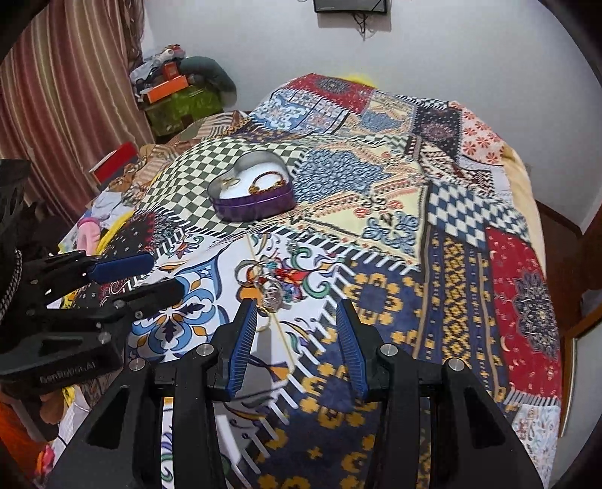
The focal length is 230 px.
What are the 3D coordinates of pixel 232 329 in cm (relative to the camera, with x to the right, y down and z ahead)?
(-2.6, 3.4, 9.2)

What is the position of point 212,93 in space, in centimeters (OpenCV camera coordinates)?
(-59.6, -114.5, 136.2)

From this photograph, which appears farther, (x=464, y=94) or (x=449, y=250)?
(x=464, y=94)

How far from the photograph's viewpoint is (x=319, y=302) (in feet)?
0.499

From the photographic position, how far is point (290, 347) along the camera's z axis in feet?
0.427

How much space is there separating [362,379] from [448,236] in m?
0.202

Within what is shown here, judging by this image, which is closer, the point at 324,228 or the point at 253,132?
the point at 324,228

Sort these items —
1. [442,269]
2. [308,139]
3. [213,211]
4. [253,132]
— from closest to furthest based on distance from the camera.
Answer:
[442,269], [213,211], [308,139], [253,132]

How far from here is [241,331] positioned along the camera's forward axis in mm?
92

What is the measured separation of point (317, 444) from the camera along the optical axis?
0.079 metres

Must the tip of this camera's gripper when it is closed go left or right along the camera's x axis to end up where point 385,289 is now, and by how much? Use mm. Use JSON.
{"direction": "right", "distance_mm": 64}

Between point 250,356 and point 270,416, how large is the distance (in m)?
0.041

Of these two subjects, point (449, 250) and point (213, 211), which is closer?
point (449, 250)

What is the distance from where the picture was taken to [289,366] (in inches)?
4.73

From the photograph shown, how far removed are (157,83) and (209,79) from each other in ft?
1.216

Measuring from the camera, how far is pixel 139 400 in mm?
47

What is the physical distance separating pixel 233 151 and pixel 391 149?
24.8 centimetres

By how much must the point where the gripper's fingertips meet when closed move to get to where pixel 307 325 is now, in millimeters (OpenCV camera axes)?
(8, 13, 14)

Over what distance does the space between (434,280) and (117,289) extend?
300mm

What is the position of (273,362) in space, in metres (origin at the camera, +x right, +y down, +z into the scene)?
(-0.011, 0.066, 0.122)

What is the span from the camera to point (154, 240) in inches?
9.26

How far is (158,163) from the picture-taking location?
0.768 m

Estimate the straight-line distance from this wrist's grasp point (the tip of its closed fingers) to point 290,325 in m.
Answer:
0.018

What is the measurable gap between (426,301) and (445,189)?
158 mm

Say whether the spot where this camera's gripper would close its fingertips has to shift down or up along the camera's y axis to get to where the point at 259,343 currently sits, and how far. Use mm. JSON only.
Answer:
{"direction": "down", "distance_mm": 22}

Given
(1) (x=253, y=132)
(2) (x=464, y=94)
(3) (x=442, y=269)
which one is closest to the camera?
(3) (x=442, y=269)

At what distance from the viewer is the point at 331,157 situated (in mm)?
298
